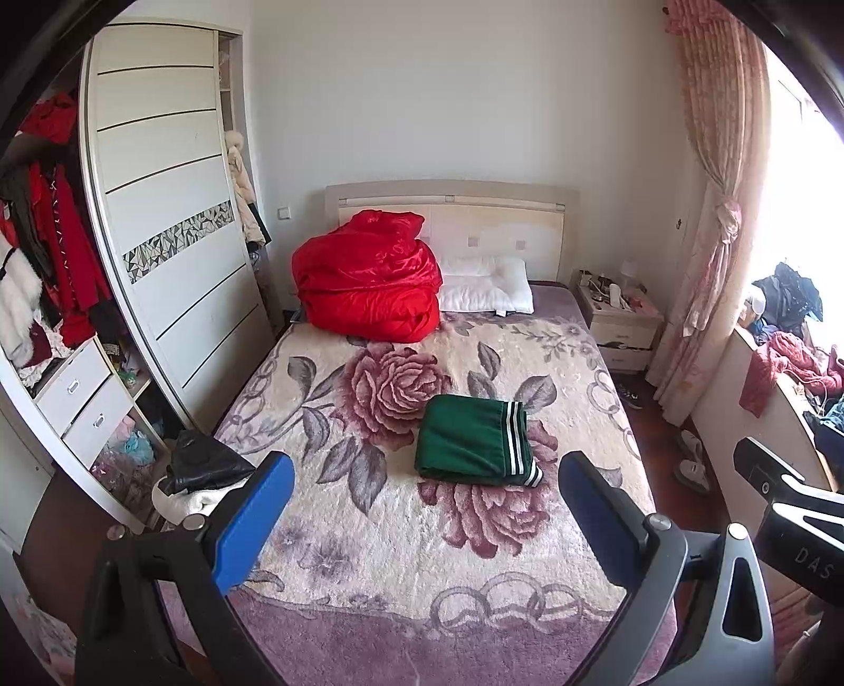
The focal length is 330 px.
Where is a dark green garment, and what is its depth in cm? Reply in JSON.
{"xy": [470, 439], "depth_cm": 86.0}
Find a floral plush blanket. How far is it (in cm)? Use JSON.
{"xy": [394, 577], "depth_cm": 62.7}
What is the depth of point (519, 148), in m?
1.747
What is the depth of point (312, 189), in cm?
216.6
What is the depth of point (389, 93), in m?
1.606
